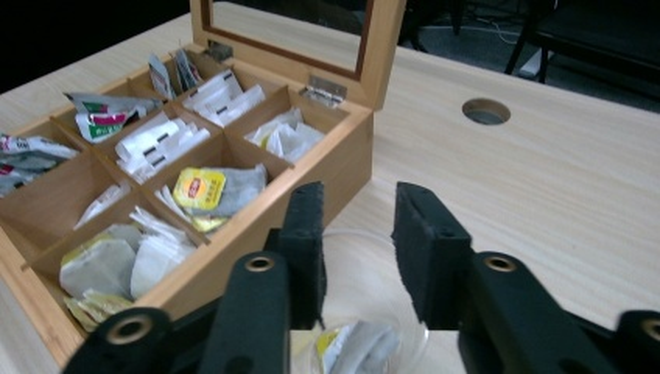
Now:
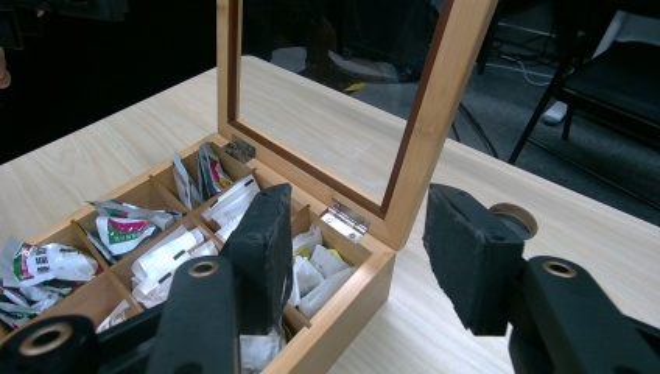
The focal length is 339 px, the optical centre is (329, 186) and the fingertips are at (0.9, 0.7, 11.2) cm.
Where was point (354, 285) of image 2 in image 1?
[334, 135]
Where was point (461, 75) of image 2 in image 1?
out of view
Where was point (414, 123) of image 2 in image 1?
out of view
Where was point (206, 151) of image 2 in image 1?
[183, 56]
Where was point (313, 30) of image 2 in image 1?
out of view
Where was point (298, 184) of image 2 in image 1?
[276, 71]
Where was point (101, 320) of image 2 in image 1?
[90, 202]
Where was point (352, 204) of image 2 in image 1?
[328, 75]
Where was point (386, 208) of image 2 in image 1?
[361, 68]
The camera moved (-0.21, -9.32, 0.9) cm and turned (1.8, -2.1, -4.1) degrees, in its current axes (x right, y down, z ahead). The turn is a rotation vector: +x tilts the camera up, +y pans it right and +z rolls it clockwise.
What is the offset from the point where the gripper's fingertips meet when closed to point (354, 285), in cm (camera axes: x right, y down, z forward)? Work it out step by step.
In image 1: (334, 135)
Lens distortion: small
Without the rotation = (334, 135) rotated by (-1.8, 2.1, 4.1) degrees = (350, 147)
Disparity in y = 147 − 285 = -138 px
Pixels from centre = 147 − 186 = -39 px
Depth = (focal length × move down − pixels from centre × move ahead) ÷ disparity = (339 × (-9.32) − (-39) × 0.9) ÷ (-138) = (-3159.48 − (-35.1)) ÷ (-138) = -3124.38 ÷ (-138) = 22.6 cm
Right of the camera = (x − centre x) × depth ÷ focal length = (354 − 329) × 22.6 ÷ 339 = 1.7 cm
Down from the camera = (y − centre y) × depth ÷ focal length = (285 − 186) × 22.6 ÷ 339 = 6.6 cm
Offset = (right, down, depth) − fingertips = (1.7, 6.6, 22.6) − (0.9, 0.7, 11.2) = (0.8, 5.9, 11.4) cm
If I closed now, would that point be between the fingertips? no
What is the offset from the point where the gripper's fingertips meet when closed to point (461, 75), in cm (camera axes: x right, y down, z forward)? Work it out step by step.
In image 1: out of view, so can't triangulate
Depth ≈ 18.1 cm
Right of the camera = (x − centre x) × depth ÷ focal length = (461 − 329) × 18.1 ÷ 339 = 7.0 cm
Down from the camera = (y − centre y) × depth ÷ focal length = (75 − 186) × 18.1 ÷ 339 = -5.9 cm
Offset = (right, down, depth) − fingertips = (7.0, -5.9, 18.1) − (0.9, 0.7, 11.2) = (6.1, -6.6, 6.9) cm
If I closed now, would that point be between the fingertips? no
